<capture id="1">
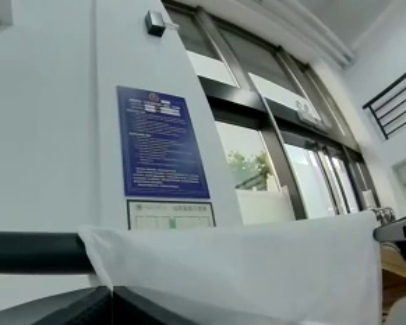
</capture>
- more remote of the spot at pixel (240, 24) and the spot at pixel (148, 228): spot at pixel (240, 24)
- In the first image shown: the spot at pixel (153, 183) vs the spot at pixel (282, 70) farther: spot at pixel (282, 70)
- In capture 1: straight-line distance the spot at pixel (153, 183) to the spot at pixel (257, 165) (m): 1.20
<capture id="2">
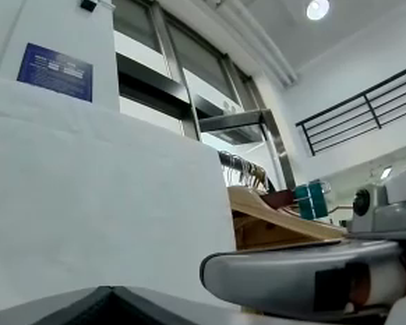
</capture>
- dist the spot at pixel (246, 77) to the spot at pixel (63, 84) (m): 4.58
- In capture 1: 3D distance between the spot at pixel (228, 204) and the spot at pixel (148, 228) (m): 0.32
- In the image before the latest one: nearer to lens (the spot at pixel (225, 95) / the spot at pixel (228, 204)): spot at pixel (228, 204)
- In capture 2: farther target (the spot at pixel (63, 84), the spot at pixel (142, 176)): spot at pixel (63, 84)
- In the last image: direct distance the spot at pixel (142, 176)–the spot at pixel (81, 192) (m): 0.08
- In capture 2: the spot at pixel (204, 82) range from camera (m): 2.94
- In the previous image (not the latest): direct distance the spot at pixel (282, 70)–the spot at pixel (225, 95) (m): 2.47
